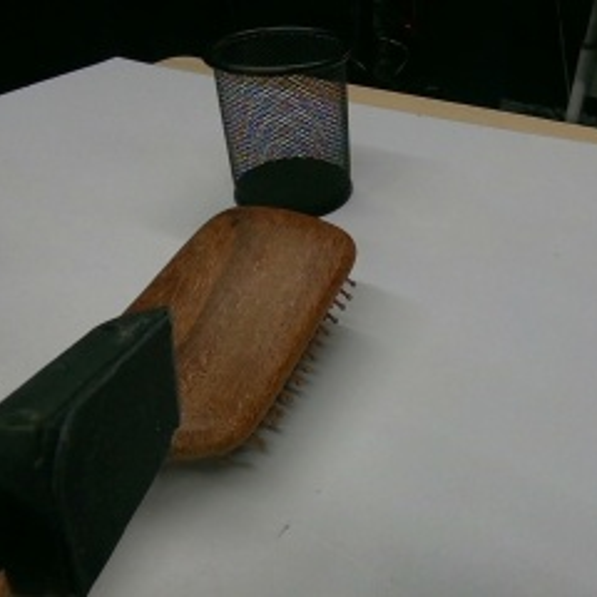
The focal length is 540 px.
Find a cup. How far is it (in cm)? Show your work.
Position in the image: (282, 118)
Edges: (222, 124), (346, 119)
Apparent span = sqrt((346 - 222)^2 + (124 - 119)^2) = 124 px
True span: about 7.5 cm
Distance = focal length * true span / apparent span = 540 * 7.5 / 124 = 32.7 cm
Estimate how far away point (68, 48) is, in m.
0.874
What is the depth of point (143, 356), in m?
0.073
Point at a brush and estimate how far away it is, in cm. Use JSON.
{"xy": [247, 319], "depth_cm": 21.3}
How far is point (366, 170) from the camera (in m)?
0.408
